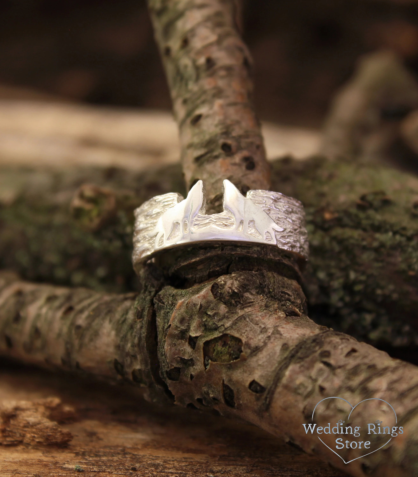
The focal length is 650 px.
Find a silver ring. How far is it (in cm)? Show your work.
Pixel: (219, 227)
Opposite edges: (135, 224), (304, 218)
Apparent span = √((304 − 135)² + (224 − 218)²) = 169 px
Physical span ≈ 2.0 cm
Depth = focal length × physical span / apparent span = 650 × 2.0 / 169 = 7.7 cm
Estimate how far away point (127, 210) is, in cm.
10.1
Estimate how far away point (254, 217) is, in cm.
7.7
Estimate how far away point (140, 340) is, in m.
0.077
